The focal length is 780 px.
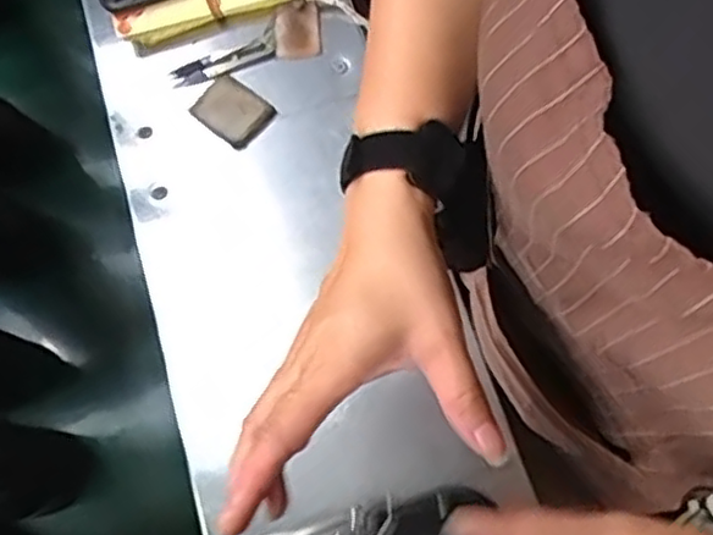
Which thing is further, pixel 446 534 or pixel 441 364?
pixel 441 364

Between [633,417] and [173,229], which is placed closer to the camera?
[633,417]

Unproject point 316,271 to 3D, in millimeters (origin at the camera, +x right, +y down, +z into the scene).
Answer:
(-34, 3, 671)

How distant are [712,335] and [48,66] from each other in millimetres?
876

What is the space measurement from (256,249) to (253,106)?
0.13 meters

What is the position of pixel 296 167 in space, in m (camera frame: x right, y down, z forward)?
(-0.053, -0.088, 0.680)

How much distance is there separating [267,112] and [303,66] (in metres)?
0.06

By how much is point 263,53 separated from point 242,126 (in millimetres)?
76

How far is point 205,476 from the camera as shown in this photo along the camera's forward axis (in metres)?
0.61

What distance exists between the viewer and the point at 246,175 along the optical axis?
2.246 feet

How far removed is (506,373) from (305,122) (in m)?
0.29

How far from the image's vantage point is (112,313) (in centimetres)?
81.2

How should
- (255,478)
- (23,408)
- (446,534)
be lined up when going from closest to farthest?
(446,534) < (255,478) < (23,408)

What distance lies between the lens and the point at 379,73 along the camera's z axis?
1.291ft

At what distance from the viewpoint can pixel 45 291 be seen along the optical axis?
72.5 centimetres

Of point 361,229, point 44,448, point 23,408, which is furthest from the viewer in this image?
point 23,408

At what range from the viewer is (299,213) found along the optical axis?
675 millimetres

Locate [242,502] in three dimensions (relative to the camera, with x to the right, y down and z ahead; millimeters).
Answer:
(-48, 99, 340)

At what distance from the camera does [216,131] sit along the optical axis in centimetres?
69.0

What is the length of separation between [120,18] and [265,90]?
5.84 inches

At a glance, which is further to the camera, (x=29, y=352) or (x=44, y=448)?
(x=29, y=352)

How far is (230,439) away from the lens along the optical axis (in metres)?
0.63

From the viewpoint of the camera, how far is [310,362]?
36.2 cm
